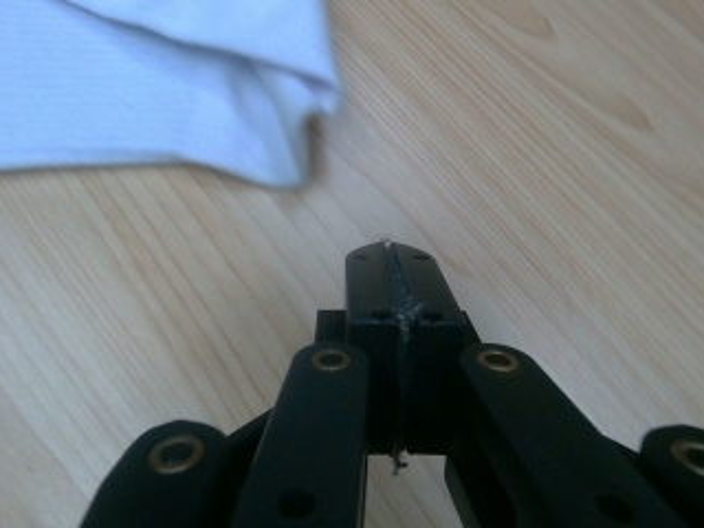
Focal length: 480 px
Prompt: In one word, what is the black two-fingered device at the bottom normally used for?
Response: Gripping

Prompt: Quick one: depth of the white cloth at [102, 91] in centimetres?
Response: 14.7

Prompt: What depth does the camera see pixel [522, 146] at in centimetres?
Response: 16.5

Prompt: Work out which of pixel [302, 27] and pixel [280, 372] is closer to the camera.
Response: pixel [280, 372]

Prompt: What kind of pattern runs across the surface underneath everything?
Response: Streaky wood grain

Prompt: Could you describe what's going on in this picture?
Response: A black gripper with its jaws closed points in from the bottom of the view, over a light wooden surface. A pale bluish-white piece of fabric lies folded in the upper left corner.

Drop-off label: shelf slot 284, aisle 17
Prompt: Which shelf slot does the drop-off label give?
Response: The label gives shelf slot 284.

